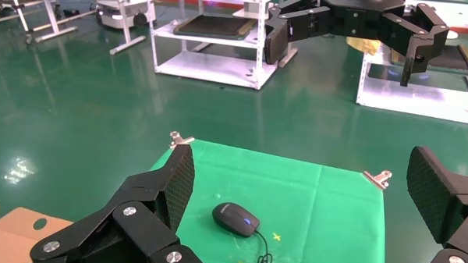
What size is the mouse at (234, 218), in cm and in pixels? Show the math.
Actual span: about 9.6 cm
Endpoints: (215, 208), (256, 229)
Span in pixels = sqrt((256 - 215)^2 + (229 - 208)^2) = 46 px
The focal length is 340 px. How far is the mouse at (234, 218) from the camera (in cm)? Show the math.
Depth = focal length * actual span / span in pixels = 340 * 9.6 / 46 = 71.0 cm
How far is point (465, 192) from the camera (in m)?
0.118
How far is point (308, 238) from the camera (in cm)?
70.6
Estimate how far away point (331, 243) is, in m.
0.697
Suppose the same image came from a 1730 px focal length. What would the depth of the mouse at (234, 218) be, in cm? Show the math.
Depth = focal length * actual span / span in pixels = 1730 * 9.6 / 46 = 361.0 cm
